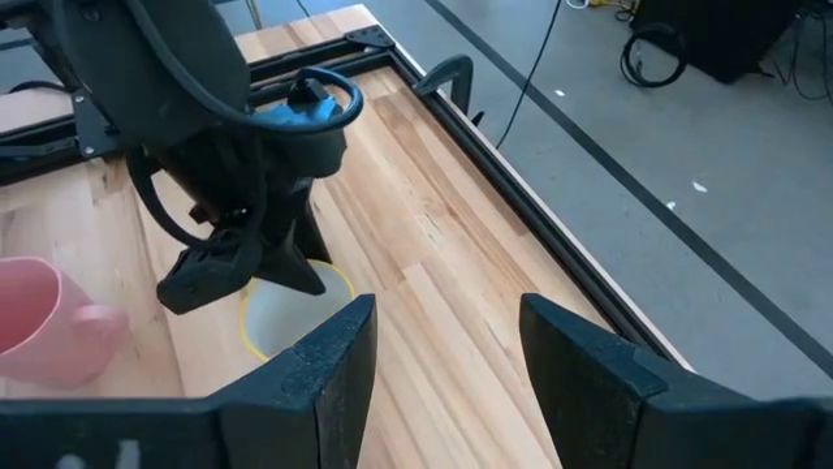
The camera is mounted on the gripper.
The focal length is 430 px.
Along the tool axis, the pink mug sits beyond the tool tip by 179mm.
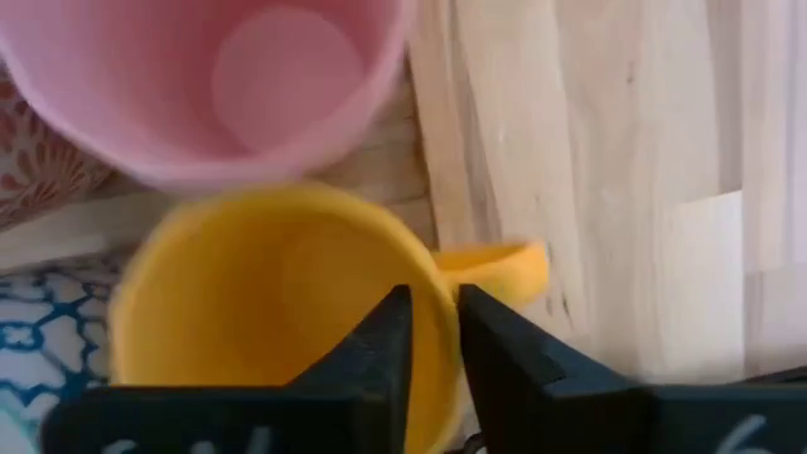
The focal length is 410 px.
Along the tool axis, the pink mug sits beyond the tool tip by 92mm.
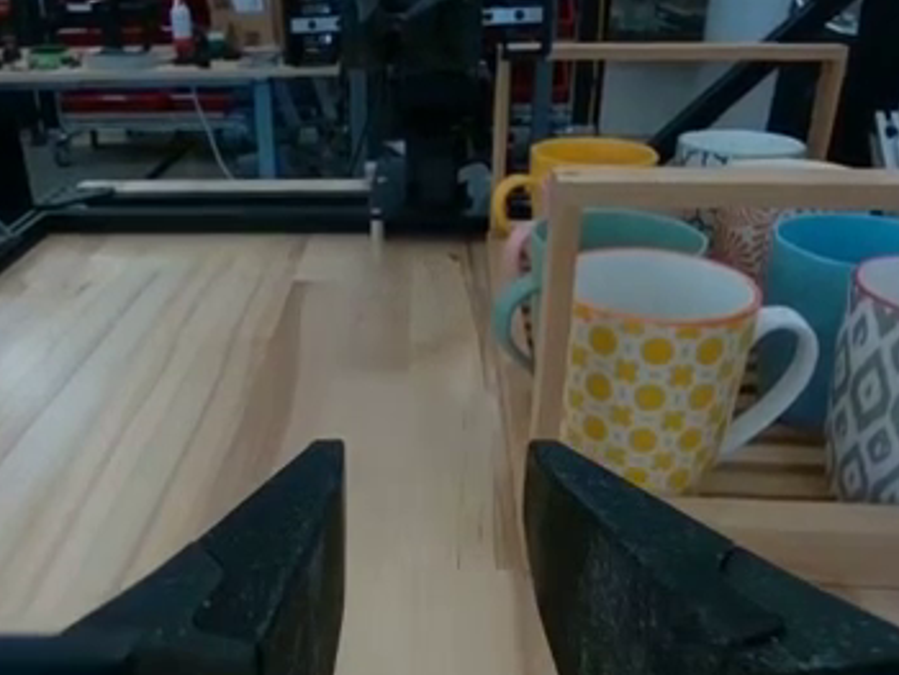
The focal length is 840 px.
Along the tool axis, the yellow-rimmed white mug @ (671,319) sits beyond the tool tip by 201mm.
